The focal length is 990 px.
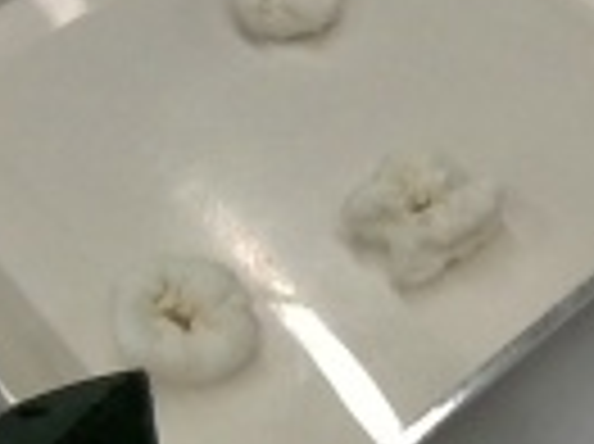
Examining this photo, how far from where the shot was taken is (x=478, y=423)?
16.1cm

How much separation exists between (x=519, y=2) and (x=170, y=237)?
3.51 inches

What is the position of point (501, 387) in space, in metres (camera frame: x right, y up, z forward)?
(0.034, -0.028, 0.164)

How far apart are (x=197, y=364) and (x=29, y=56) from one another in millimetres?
91

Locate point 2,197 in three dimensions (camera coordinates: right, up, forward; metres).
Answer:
(-0.053, 0.004, 0.204)

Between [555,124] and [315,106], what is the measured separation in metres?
0.048

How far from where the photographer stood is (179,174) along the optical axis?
0.200 meters

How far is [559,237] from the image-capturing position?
175mm

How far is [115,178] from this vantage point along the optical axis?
0.662 ft

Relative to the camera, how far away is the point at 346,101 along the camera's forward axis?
20.4cm

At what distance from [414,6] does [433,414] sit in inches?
4.17

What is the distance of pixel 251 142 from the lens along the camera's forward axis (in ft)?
0.660

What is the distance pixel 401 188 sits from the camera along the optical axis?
6.90 inches

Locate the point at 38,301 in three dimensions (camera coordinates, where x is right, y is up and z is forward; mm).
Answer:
(-44, -15, 188)

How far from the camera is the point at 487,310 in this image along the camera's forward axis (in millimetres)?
169

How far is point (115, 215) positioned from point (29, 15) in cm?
6.0

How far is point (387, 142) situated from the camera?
196 millimetres

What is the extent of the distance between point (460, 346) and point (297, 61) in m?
0.076
